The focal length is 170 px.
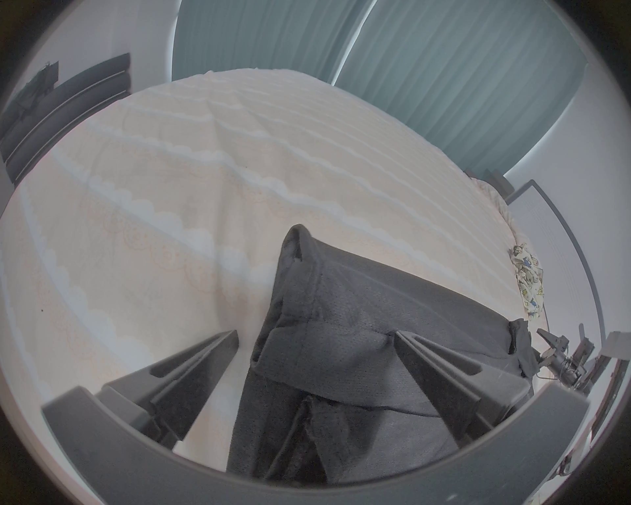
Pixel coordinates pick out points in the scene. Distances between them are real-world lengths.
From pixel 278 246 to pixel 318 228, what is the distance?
39 mm

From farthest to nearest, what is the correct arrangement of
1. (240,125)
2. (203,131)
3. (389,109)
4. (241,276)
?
(389,109), (240,125), (203,131), (241,276)

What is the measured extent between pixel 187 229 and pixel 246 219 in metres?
0.041

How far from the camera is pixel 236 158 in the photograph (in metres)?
0.144

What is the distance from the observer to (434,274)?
0.168m

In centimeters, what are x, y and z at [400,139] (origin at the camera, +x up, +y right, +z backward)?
(38.3, 29.0, -47.5)

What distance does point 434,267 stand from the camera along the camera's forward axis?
6.87 inches

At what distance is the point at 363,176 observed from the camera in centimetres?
21.2

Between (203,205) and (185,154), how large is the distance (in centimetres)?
7.8

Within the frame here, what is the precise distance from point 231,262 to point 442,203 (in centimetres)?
39.5

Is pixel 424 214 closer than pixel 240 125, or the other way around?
pixel 240 125

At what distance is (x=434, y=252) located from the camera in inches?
7.52

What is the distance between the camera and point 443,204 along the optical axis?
0.977ft

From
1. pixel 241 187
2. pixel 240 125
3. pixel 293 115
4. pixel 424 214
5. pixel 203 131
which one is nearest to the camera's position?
pixel 241 187

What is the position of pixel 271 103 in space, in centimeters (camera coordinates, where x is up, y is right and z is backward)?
(29.1, -8.5, -26.1)

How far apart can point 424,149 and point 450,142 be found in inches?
39.05

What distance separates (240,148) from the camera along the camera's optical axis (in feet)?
0.507

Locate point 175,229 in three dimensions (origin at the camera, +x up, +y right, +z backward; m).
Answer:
(0.015, -0.091, -0.093)

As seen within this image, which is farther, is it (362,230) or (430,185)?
(430,185)

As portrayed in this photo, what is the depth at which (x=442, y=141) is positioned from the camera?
107.4 cm

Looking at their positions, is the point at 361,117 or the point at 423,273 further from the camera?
the point at 361,117

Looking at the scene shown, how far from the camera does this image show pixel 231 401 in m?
0.062

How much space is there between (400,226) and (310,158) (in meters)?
0.133
